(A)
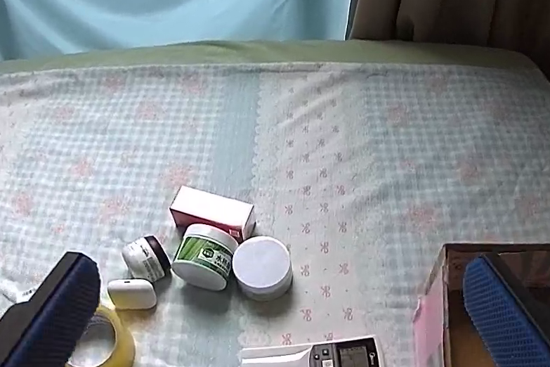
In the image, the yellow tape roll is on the left.
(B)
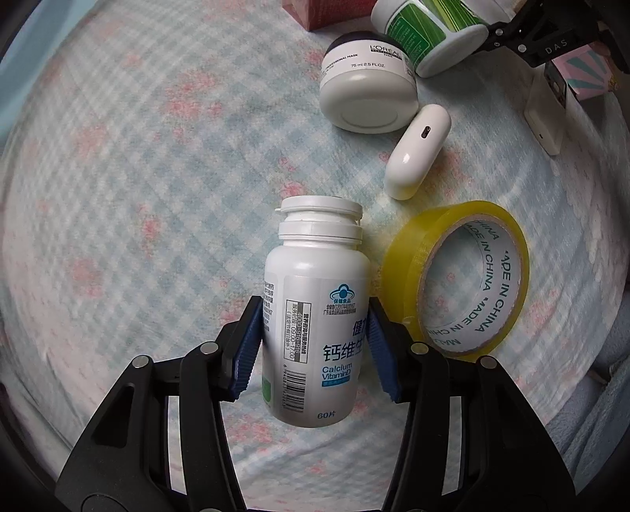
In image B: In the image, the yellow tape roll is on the right.
